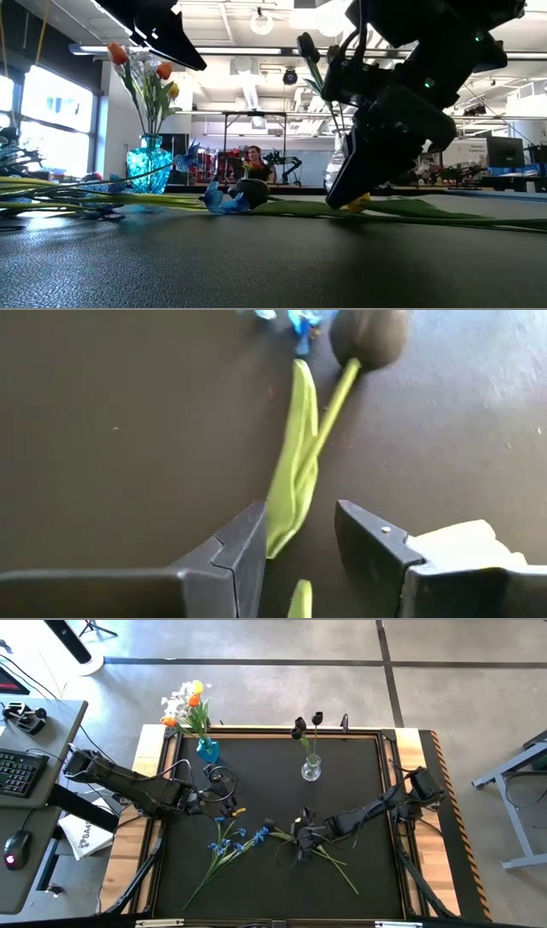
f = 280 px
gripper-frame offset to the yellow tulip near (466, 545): right 6.8 cm; down 1.7 cm; forward 0.1 cm
